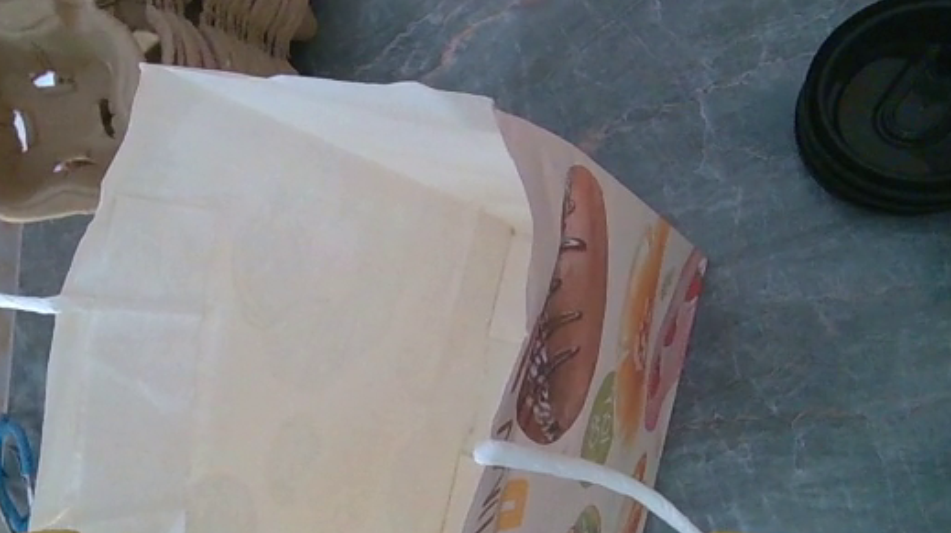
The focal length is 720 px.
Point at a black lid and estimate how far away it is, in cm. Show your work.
Pixel: (882, 119)
Opposite edges: (882, 0), (882, 207)
Span in the image = 207 − 0 = 207 px
True span ≈ 8.6 cm
Depth = focal length × true span / span in the image = 720 × 8.6 / 207 = 29.9 cm
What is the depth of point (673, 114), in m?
0.381
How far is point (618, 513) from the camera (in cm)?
28.7
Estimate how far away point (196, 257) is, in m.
0.229
